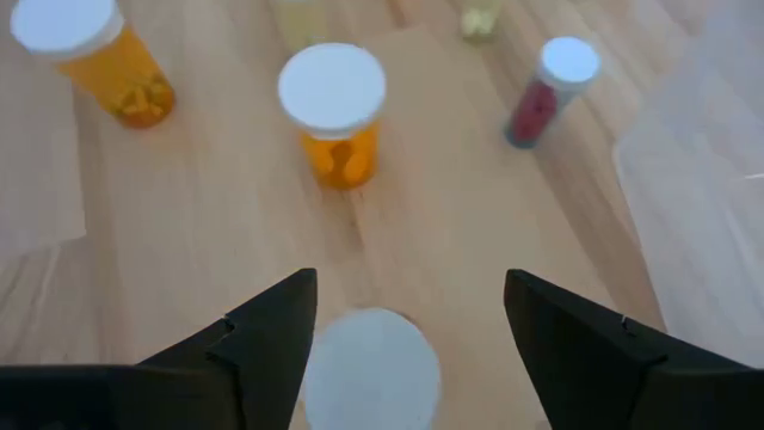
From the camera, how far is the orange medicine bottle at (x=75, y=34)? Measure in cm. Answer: About 16.9 centimetres.
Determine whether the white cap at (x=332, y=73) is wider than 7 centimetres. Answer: No.
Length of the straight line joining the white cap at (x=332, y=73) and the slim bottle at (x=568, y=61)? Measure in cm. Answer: About 10.5 centimetres.
